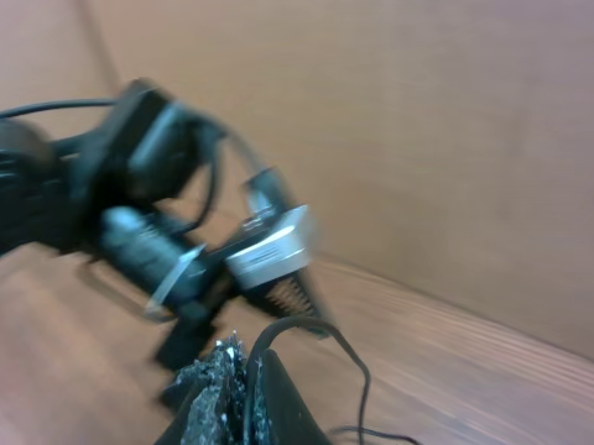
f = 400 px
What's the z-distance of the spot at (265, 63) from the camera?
approximately 58.0 cm
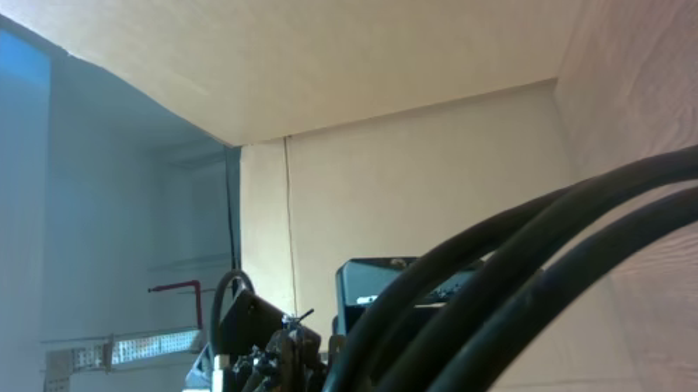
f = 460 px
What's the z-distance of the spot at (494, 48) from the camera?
approximately 79.4 cm
